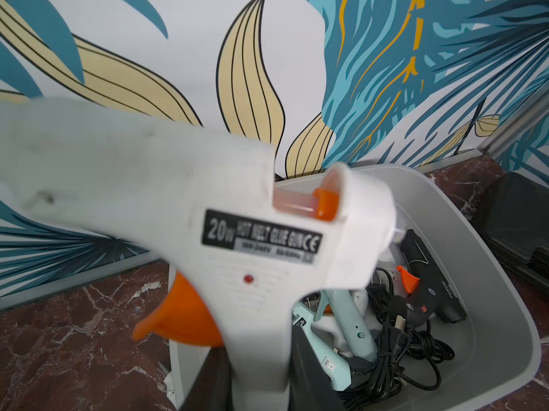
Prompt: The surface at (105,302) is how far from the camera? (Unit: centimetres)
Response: 37.1 centimetres.

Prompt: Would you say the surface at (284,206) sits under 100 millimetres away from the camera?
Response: Yes.

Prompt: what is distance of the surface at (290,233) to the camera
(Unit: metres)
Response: 0.061 metres.

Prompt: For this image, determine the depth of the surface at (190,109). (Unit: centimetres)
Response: 25.4 centimetres.

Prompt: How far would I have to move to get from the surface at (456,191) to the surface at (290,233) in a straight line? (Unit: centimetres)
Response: 62.5 centimetres.

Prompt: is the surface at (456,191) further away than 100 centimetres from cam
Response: No.

